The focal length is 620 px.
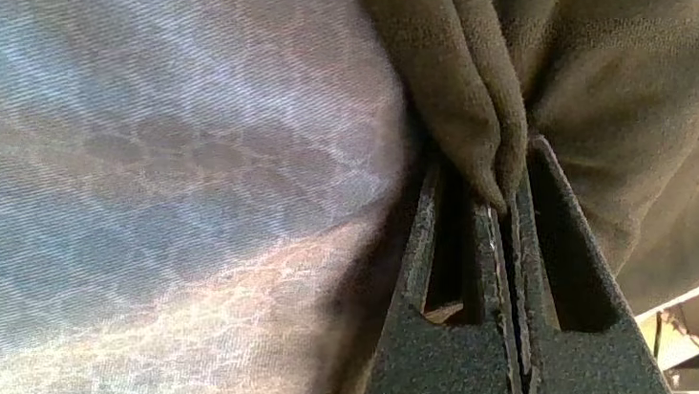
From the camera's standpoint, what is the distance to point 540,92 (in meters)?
0.129

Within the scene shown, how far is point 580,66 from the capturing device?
0.125m

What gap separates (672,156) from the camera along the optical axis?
145 mm

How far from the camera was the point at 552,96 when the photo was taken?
129 mm

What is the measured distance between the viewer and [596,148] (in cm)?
14.1

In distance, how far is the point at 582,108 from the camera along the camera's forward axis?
13.7 centimetres

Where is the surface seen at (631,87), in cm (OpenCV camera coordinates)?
(6.5, -2.5, 13.5)

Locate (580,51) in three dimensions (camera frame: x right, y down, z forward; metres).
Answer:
(0.049, -0.031, 0.124)

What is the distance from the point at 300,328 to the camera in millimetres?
129

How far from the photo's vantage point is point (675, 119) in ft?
0.452

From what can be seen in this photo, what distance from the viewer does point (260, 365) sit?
0.130 meters
